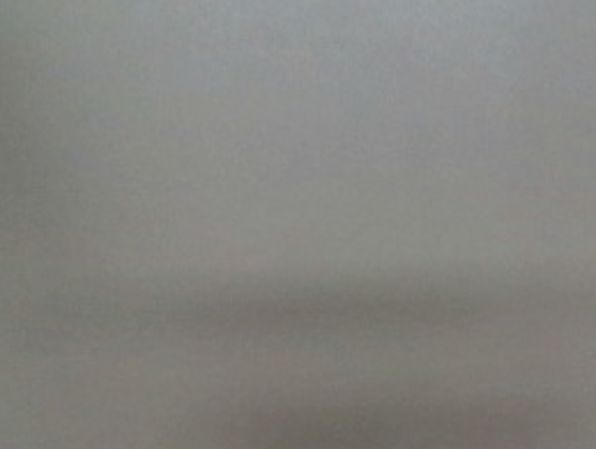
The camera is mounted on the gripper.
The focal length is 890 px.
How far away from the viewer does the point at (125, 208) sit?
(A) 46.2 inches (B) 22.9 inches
(B)
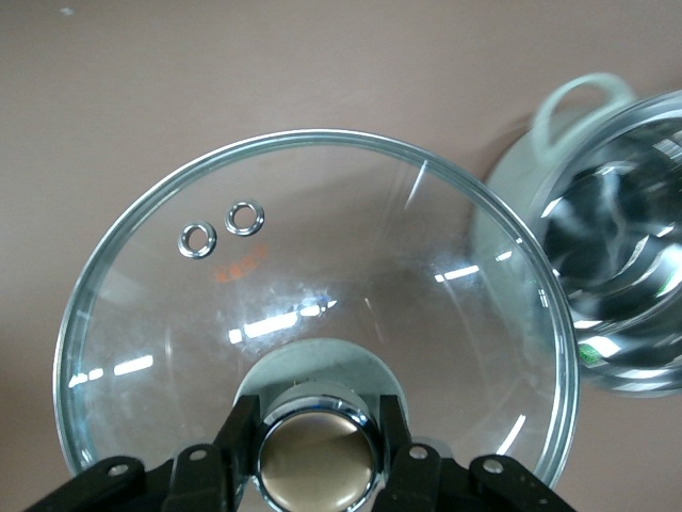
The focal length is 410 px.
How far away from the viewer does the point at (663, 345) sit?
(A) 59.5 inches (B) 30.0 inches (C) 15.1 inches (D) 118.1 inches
(C)
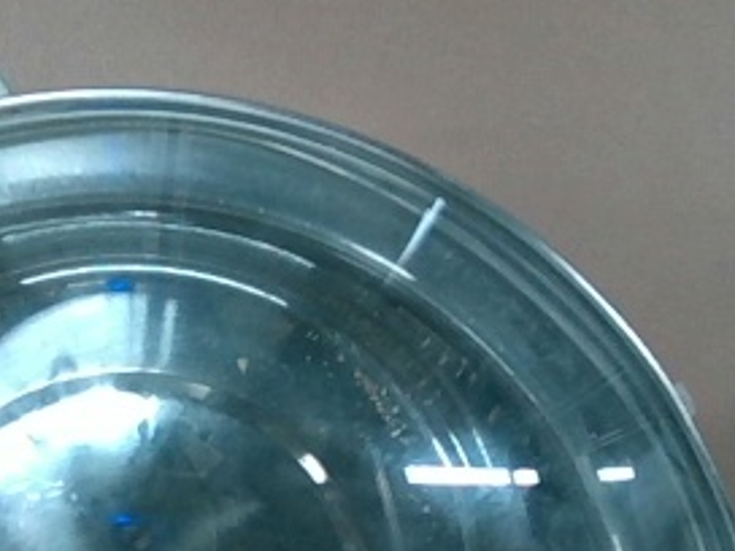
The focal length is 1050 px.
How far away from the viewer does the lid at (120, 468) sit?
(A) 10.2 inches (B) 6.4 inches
(B)
